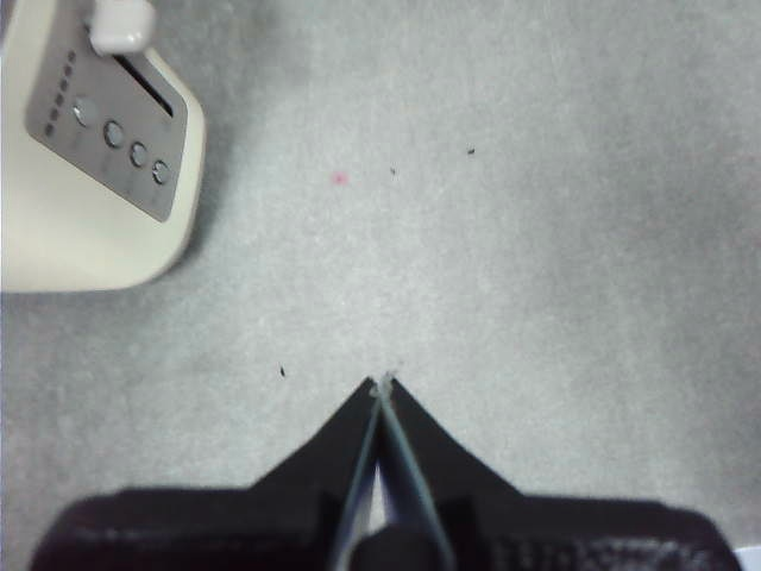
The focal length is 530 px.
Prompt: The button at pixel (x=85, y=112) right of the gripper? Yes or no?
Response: No

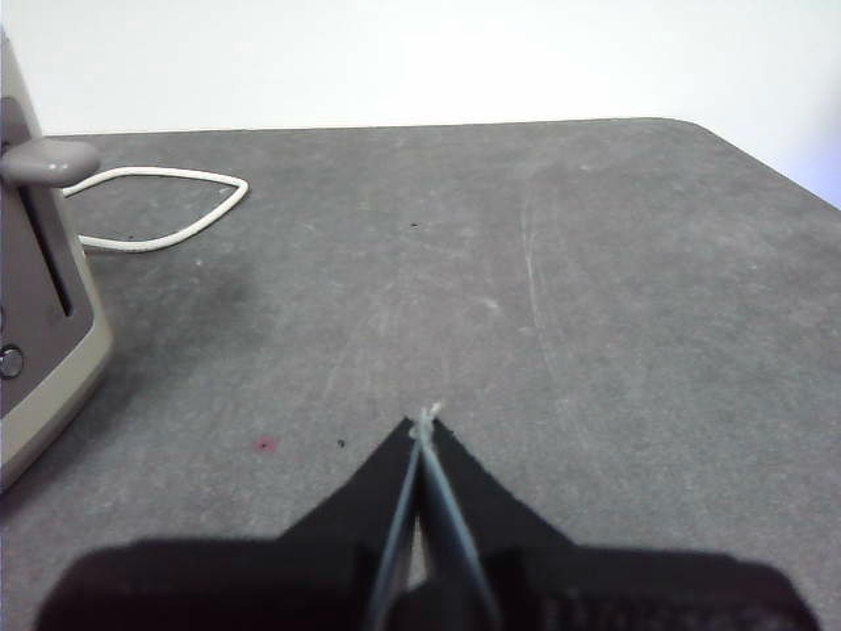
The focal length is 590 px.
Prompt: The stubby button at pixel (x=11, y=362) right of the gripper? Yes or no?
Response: No

